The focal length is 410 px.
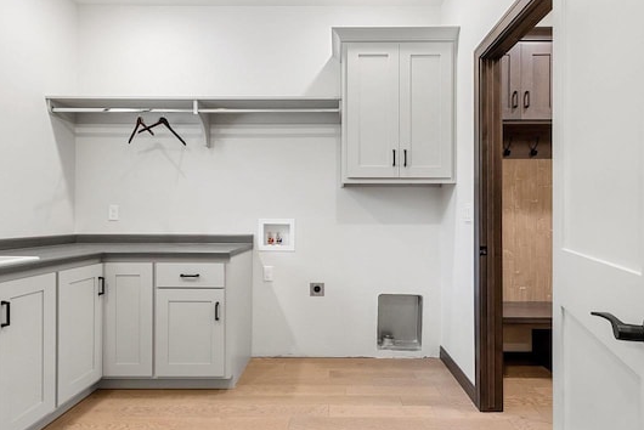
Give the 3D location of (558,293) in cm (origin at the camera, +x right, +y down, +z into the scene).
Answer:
(64, 21, 113)

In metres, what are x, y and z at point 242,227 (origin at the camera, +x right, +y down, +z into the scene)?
(-0.58, 0.09, 3.01)

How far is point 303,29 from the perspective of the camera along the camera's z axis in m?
2.97

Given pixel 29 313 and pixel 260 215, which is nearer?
pixel 29 313

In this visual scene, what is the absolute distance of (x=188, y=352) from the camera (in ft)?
7.95

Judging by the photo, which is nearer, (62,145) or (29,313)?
(29,313)

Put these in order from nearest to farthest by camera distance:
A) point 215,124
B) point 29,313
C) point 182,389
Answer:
point 29,313, point 182,389, point 215,124

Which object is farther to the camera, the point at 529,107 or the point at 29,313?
the point at 529,107

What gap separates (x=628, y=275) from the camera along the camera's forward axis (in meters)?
0.77

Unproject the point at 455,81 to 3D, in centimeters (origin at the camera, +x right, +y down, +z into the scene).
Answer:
(85, -85, 262)

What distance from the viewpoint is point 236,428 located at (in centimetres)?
205

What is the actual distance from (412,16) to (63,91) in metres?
2.53

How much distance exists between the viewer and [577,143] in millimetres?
999

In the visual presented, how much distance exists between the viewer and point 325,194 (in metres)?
3.01

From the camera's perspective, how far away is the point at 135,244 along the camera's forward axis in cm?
293

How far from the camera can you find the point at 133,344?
7.97 feet

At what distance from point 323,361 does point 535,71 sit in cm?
241

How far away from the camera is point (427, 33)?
2582mm

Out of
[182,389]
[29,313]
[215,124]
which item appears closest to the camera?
[29,313]

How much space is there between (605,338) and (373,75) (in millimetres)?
2130

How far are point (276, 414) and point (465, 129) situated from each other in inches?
75.9

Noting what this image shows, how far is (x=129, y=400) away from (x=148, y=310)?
0.50 metres

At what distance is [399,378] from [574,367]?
5.73 feet
